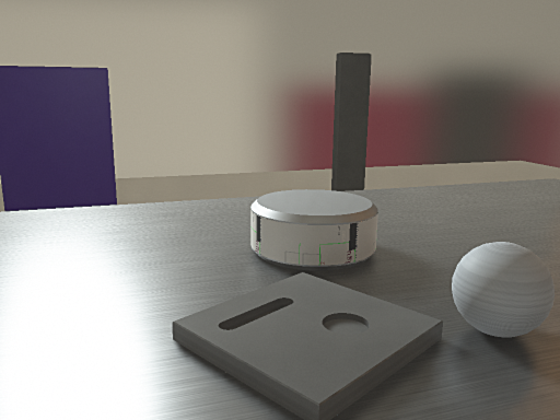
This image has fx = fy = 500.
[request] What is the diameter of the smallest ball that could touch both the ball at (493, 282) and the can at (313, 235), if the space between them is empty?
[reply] 75 millimeters
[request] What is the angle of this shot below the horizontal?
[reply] 14 degrees
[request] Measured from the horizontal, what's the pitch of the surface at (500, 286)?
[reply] 66 degrees
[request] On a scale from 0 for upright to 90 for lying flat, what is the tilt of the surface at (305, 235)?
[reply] 0 degrees
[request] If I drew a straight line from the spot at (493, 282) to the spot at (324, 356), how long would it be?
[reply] 79 millimeters
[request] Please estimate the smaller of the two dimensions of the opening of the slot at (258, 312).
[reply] 9 millimeters
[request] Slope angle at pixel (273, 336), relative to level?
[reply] 0 degrees
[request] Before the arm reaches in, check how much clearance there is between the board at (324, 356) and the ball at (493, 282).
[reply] 10 millimeters
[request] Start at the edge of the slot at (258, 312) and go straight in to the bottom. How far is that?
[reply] 5 millimeters
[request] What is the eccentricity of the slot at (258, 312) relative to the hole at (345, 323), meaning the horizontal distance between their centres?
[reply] 40 millimeters
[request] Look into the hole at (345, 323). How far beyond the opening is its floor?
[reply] 3 millimeters
